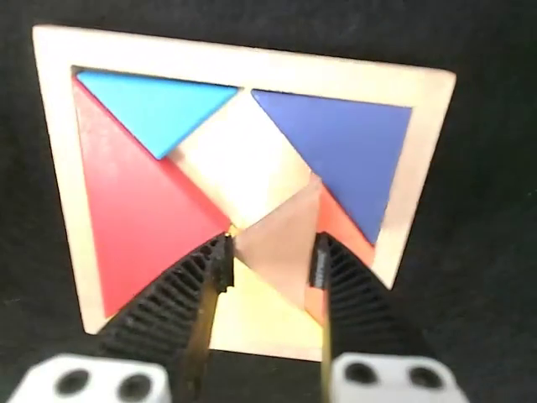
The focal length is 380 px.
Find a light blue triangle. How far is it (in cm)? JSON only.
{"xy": [155, 106], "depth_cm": 11.8}
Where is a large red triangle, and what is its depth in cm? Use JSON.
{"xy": [138, 217], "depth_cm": 13.4}
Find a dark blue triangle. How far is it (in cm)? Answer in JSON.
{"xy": [347, 147], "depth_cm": 12.0}
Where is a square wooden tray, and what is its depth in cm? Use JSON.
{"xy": [251, 60], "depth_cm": 11.2}
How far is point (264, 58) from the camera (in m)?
0.111
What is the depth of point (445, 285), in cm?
15.0
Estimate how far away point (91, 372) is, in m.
0.075
